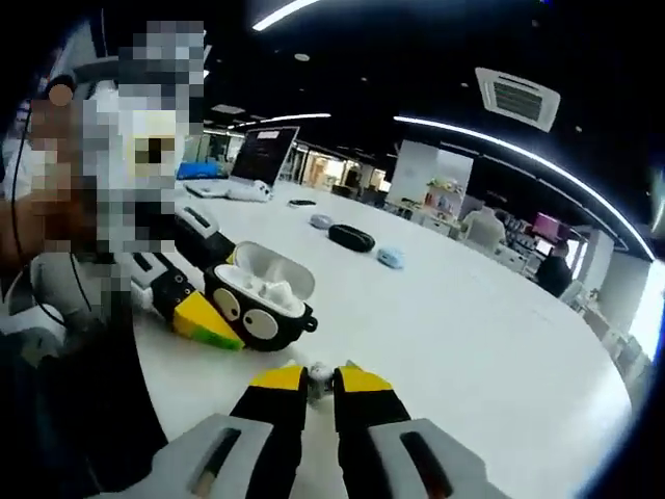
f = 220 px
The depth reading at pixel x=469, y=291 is 341 millimeters.
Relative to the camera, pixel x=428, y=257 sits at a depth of 485 millimeters.
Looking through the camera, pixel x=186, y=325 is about 109 millimeters away.
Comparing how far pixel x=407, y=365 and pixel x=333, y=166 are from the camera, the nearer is pixel x=407, y=365.
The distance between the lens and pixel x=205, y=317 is 113 millimeters.
